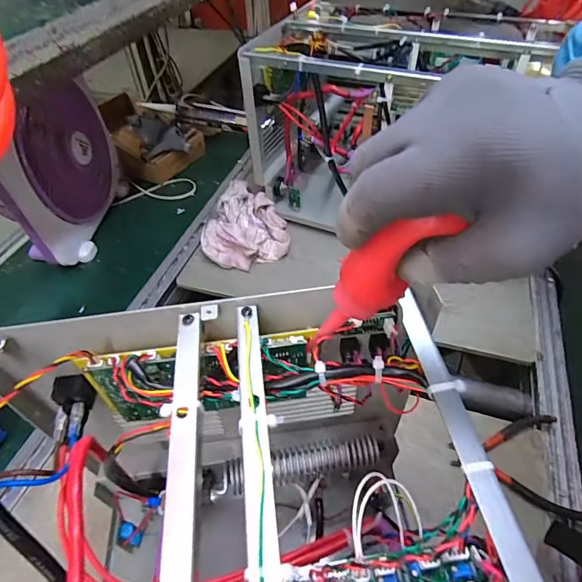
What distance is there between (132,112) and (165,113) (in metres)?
0.099

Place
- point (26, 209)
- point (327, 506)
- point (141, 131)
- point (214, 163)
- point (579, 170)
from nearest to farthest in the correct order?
1. point (579, 170)
2. point (327, 506)
3. point (26, 209)
4. point (141, 131)
5. point (214, 163)

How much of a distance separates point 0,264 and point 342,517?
784 mm

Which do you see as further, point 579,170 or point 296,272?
point 296,272

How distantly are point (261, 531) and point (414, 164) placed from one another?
17.4cm

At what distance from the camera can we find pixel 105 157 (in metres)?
0.845

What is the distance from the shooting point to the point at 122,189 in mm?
914

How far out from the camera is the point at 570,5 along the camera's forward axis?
88.5 cm

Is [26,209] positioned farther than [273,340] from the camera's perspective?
Yes

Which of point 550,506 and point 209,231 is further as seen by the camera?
point 209,231

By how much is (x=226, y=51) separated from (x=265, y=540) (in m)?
1.796

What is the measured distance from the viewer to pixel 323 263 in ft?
2.495

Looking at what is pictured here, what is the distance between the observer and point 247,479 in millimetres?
204

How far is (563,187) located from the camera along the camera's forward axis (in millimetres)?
145

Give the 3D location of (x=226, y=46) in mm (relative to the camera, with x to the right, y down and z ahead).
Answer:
(-256, -973, 1606)

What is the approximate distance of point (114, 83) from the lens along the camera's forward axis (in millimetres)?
1218

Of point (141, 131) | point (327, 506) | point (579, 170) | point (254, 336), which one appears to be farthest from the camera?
point (141, 131)

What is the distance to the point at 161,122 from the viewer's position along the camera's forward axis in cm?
100.1

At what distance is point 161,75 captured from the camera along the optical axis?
3.544 feet

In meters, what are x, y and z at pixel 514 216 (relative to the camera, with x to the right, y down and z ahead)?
(0.083, -0.028, 0.149)

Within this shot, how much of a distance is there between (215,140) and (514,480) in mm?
986

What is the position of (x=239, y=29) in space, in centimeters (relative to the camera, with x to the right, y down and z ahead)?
(-12.1, -61.2, 94.0)

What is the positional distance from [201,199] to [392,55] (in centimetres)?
47.9
